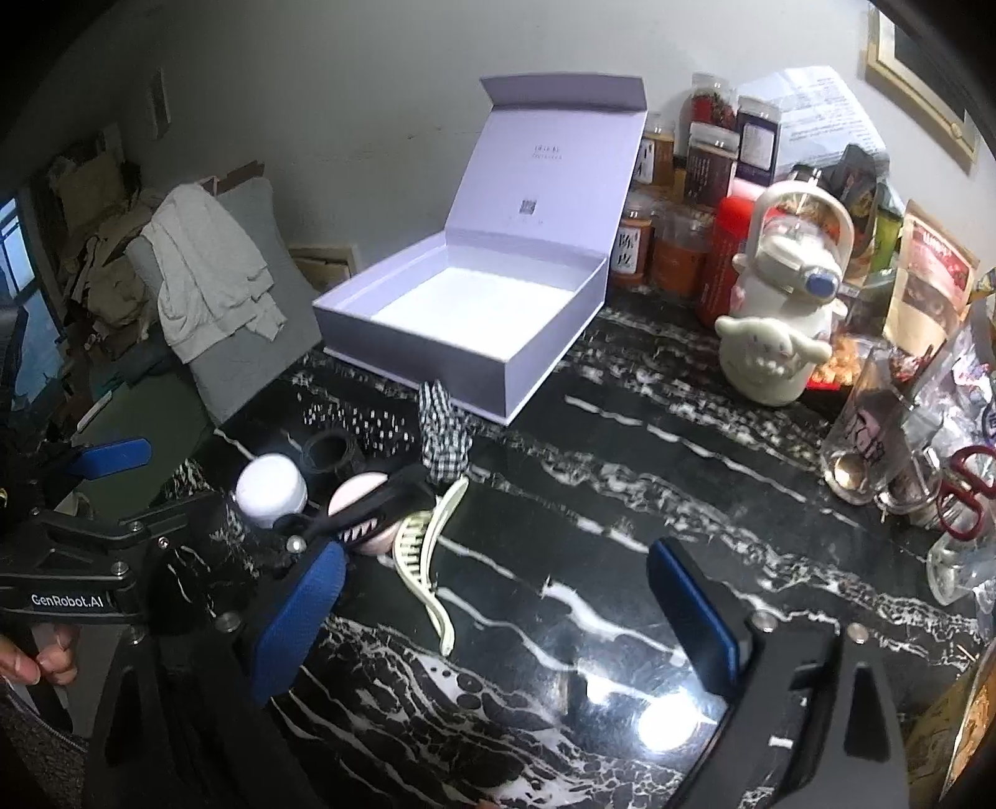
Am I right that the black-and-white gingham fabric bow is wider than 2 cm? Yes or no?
Yes.
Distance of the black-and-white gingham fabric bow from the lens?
Approx. 25 cm.
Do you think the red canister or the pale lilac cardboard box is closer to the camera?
The red canister.
